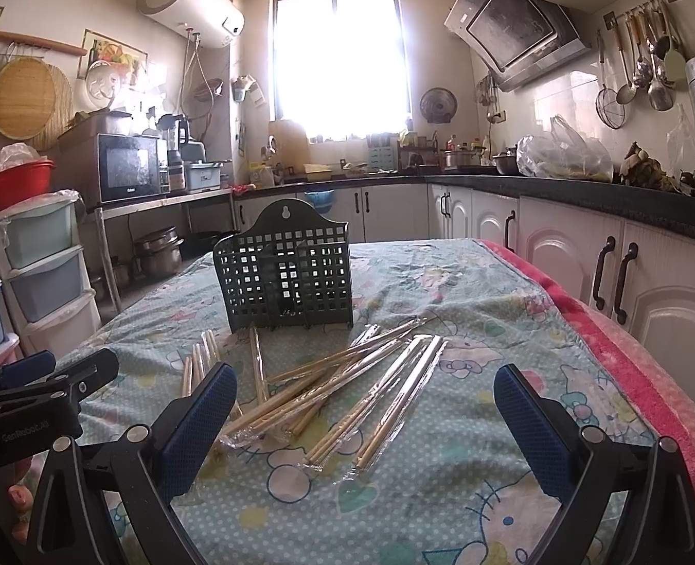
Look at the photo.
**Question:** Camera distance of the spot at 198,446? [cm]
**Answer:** About 7.7 cm.

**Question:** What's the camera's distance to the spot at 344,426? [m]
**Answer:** Roughly 0.224 m from the viewpoint.

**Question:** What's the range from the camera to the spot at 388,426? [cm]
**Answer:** Its depth is about 22.0 cm.

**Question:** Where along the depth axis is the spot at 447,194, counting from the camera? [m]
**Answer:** About 1.430 m from the camera.

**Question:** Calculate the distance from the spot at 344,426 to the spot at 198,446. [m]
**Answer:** Around 0.165 m, point to point.

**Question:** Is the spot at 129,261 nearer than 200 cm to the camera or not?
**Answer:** yes

